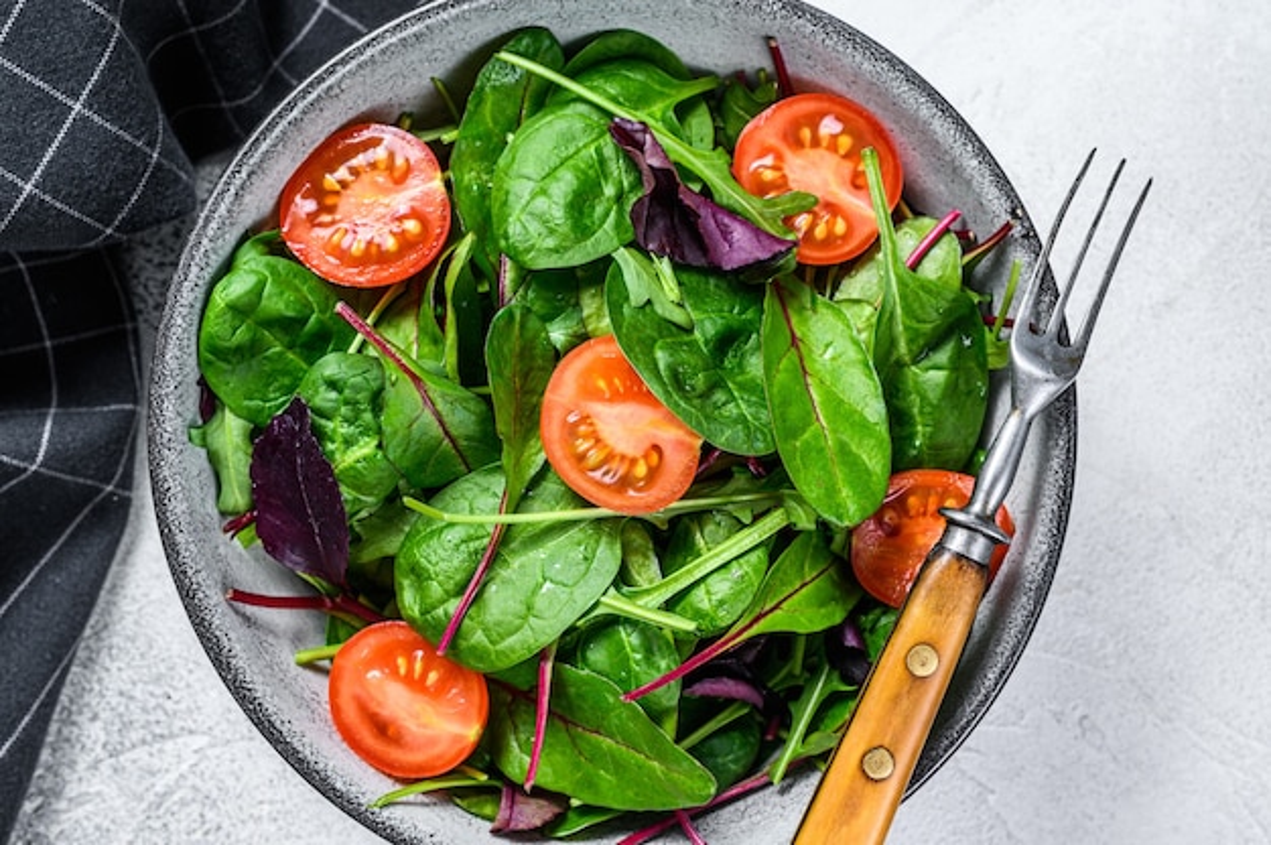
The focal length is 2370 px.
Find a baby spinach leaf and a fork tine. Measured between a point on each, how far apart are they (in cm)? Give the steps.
Baby spinach leaf: pixel (926, 350), depth ≈ 46.8 cm
Fork tine: pixel (1046, 248), depth ≈ 46.4 cm
Offset across the image ≈ 3.0 cm
Depth offset = 46.8 − 46.4 = 0.4 cm
Distance = √(offset across the image² + depth offset²) = √(3.0² + 0.4²) = 3.0 cm
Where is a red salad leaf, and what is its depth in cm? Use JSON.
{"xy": [299, 498], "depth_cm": 46.7}
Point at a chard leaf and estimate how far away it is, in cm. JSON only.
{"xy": [825, 405], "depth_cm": 46.2}
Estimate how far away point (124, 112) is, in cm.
52.5
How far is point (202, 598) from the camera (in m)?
0.48
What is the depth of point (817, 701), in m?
0.49
